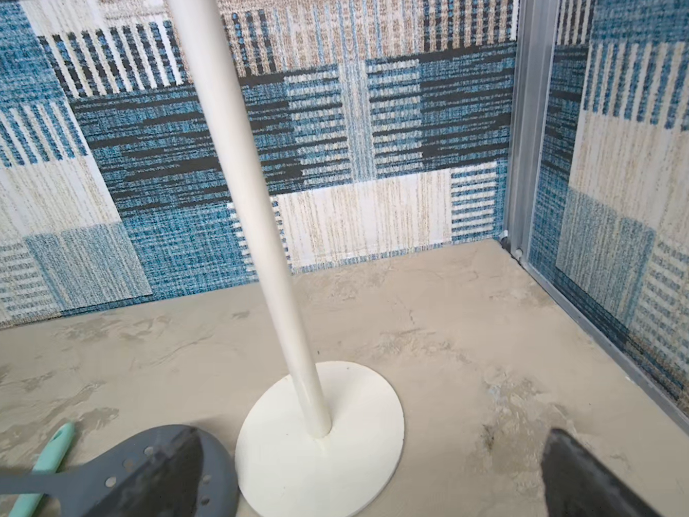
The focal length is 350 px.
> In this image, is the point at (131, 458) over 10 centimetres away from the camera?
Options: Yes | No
Yes
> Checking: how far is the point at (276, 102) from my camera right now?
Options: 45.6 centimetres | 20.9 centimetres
45.6 centimetres
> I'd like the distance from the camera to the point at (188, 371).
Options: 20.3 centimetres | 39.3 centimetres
39.3 centimetres
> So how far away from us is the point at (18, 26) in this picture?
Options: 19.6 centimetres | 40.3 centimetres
40.3 centimetres
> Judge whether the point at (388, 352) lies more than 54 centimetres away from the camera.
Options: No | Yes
No
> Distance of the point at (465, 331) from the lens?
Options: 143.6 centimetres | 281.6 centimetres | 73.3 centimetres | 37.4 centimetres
37.4 centimetres
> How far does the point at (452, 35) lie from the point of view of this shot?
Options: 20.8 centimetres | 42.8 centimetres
42.8 centimetres
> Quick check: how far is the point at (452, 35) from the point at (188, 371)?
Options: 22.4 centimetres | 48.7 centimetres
48.7 centimetres
